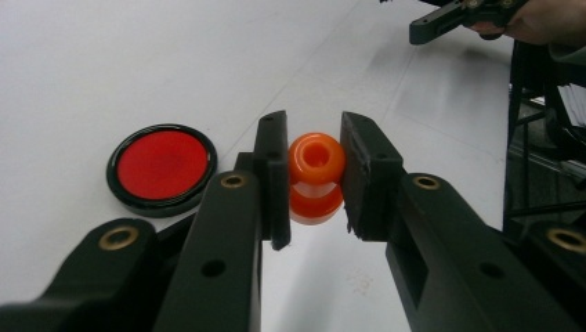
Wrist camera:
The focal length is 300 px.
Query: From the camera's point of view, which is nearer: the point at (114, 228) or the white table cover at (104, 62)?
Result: point at (114, 228)
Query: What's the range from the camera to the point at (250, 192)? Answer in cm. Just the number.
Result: 7.2
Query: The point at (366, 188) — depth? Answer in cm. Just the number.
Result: 8.4
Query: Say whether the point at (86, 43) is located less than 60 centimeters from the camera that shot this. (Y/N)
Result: Y
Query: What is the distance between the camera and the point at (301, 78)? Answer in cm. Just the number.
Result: 28.4
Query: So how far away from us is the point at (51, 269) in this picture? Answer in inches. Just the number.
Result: 6.3
